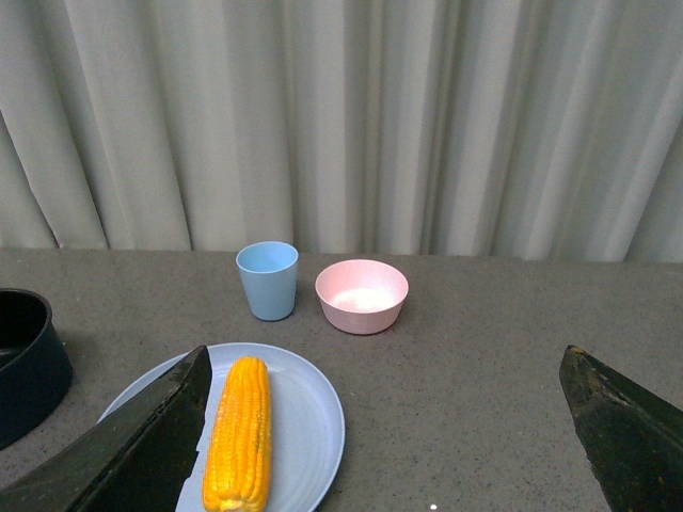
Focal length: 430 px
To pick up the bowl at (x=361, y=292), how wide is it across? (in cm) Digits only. 11.1
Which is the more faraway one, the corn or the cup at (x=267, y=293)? cup
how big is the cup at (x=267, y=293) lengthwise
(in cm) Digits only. 10.5
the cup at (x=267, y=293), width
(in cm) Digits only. 6.5
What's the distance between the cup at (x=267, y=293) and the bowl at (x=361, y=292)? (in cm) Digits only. 14.2
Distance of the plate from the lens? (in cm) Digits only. 42.3
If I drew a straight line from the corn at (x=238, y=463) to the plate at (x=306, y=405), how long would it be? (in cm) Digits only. 10.8
